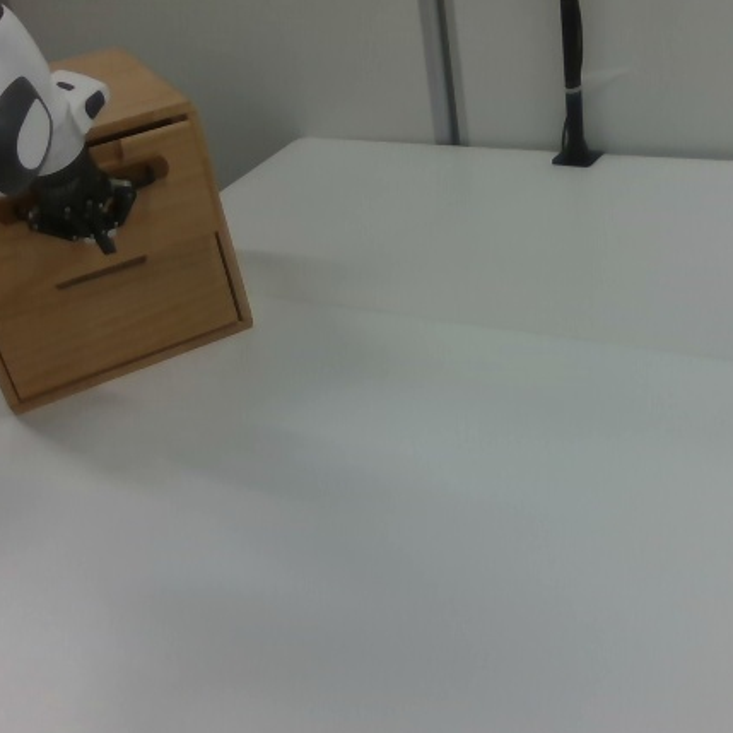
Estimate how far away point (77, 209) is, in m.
1.19
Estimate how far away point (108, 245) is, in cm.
125.5
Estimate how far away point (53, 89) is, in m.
1.05
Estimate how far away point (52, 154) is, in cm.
107.5
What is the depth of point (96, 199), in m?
1.19
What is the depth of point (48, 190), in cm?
112.5
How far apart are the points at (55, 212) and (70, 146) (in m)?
0.12
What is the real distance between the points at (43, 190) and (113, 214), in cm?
11.4
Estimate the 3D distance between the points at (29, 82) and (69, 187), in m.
0.15
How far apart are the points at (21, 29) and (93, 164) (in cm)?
18.3
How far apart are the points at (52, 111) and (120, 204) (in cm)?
17.3
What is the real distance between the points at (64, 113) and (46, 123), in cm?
6.3
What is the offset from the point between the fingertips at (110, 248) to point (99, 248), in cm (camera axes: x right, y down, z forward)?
-0.8, 0.2, -1.5
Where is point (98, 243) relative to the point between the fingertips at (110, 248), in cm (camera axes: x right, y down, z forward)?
-0.7, -0.3, -2.3
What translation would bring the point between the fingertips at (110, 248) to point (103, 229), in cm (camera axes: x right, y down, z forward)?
0.6, -1.7, -4.7
